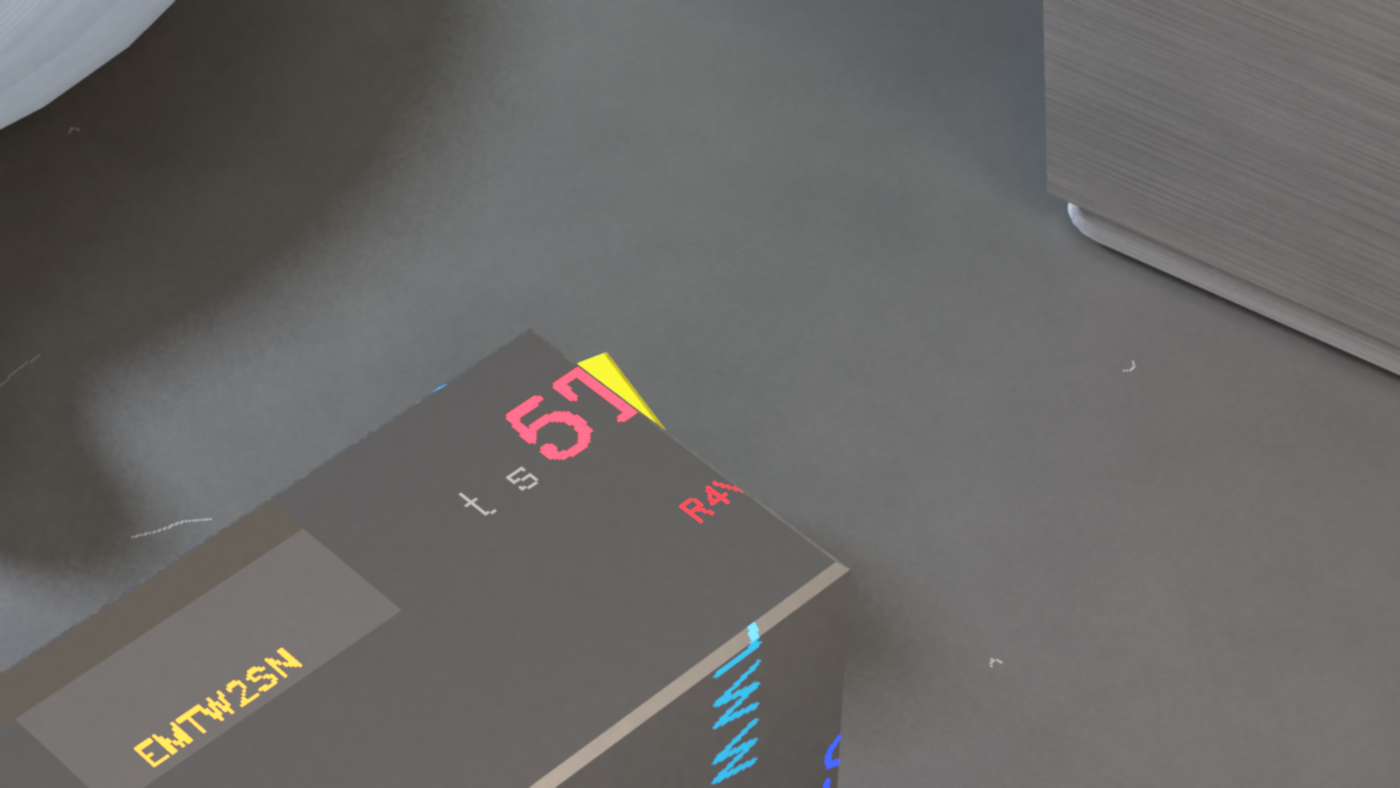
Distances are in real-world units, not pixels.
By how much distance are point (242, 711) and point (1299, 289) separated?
1.002ft

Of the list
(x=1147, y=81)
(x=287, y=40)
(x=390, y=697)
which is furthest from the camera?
(x=287, y=40)

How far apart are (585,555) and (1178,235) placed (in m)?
0.29

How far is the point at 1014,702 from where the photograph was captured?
0.50 metres

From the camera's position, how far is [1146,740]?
1.623 ft

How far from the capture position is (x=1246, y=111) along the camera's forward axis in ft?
1.69

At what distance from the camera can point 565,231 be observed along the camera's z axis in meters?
0.56

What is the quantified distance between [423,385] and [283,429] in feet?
0.07

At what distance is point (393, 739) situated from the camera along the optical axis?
10.28 inches

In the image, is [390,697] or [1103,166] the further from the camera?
[1103,166]

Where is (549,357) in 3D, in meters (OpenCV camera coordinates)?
(-0.012, -0.003, 0.288)

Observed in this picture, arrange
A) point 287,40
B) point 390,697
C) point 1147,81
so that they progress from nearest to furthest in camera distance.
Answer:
point 390,697 < point 1147,81 < point 287,40

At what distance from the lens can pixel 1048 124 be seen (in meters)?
0.55

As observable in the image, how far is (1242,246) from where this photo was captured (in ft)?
1.77

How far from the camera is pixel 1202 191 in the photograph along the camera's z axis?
1.759ft

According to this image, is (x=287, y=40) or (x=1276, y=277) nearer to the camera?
(x=1276, y=277)

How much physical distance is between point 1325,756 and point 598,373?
0.11 meters

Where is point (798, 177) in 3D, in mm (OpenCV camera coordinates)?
(15, -34, 574)

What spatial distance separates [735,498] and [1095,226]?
289 millimetres

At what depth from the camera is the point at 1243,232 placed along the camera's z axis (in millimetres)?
538

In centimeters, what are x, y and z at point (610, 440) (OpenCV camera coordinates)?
(-0.7, 0.4, 28.2)

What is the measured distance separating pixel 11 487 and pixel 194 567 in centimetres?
26.0

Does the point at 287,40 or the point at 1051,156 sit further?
the point at 287,40
